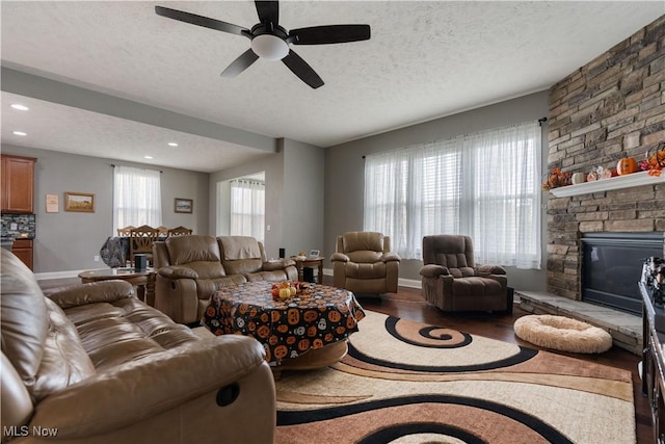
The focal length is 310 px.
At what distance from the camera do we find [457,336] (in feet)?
9.34

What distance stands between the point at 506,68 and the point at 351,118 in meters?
2.27

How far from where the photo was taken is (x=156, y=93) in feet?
13.6

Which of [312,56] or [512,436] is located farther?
[312,56]

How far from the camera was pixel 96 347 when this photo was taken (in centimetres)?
140

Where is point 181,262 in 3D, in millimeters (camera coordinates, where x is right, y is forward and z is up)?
(-1714, 3555, -459)

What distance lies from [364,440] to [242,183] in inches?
299

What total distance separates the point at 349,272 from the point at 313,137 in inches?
120

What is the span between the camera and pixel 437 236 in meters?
4.21

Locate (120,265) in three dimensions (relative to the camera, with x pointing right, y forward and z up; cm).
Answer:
(-326, 481, -67)

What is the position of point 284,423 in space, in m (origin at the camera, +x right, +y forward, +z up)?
(-0.24, 1.58, -1.01)

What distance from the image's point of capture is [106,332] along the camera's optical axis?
1.59 m

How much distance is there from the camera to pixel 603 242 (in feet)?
10.7

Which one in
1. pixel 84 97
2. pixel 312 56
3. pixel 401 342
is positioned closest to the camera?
pixel 401 342

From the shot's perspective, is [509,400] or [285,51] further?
[285,51]

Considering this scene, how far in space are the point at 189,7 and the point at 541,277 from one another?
15.7 feet

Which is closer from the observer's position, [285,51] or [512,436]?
[512,436]

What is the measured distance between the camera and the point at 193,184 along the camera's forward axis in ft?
27.2

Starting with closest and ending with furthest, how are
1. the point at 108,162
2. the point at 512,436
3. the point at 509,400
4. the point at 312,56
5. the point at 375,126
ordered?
the point at 512,436 → the point at 509,400 → the point at 312,56 → the point at 375,126 → the point at 108,162

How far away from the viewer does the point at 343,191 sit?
21.3 ft

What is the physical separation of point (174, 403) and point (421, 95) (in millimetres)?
4302

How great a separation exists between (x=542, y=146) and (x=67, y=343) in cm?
489

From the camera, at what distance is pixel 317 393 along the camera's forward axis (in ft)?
6.13
